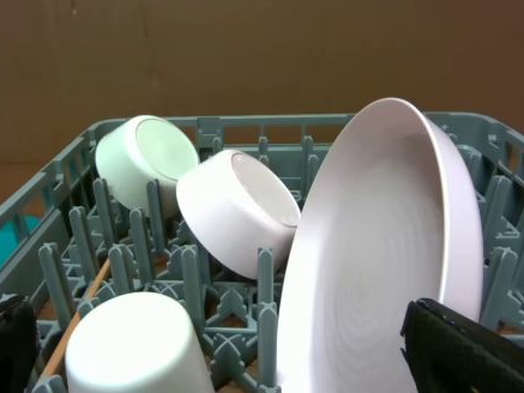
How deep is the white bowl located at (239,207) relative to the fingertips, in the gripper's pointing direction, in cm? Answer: 18.2
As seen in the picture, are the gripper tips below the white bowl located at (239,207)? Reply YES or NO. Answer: YES
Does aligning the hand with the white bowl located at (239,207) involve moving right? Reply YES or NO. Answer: YES
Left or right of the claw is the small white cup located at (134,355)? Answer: left
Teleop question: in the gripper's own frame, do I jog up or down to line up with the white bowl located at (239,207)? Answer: down
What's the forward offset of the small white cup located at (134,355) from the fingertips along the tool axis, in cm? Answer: 3.9
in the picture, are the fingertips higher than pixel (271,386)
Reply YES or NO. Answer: YES
